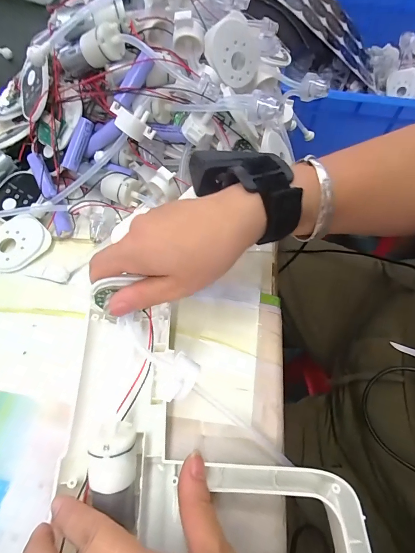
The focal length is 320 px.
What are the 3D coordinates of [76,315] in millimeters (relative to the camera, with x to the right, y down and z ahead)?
(-110, 33, 270)

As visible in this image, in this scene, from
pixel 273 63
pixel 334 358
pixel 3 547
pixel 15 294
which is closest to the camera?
pixel 3 547

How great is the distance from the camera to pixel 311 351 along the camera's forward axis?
52.6 cm

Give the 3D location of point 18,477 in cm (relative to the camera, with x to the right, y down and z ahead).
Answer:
(-12.7, 13.5, 21.5)

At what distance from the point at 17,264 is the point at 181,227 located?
0.178 meters

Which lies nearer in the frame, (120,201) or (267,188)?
(267,188)

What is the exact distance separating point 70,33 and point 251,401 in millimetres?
342

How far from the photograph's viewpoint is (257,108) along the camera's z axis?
24.7cm

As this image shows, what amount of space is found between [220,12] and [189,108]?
4.67 inches

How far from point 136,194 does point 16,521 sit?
10.21 inches

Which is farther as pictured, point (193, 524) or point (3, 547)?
point (3, 547)

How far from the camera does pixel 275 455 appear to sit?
221mm

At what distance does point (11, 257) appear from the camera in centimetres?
28.7

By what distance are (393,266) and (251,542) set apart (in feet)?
1.120

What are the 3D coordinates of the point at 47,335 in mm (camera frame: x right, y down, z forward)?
(-131, 48, 263)

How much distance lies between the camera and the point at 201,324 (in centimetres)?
26.9

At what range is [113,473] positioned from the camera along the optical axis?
183 mm

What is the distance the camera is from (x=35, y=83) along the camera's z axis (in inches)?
11.66

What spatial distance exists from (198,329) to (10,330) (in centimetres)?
15.4

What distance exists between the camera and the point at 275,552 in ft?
0.647

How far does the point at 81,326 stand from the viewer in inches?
10.49

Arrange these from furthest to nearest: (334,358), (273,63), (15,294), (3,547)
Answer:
1. (334,358)
2. (273,63)
3. (15,294)
4. (3,547)

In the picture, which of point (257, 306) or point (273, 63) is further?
point (273, 63)
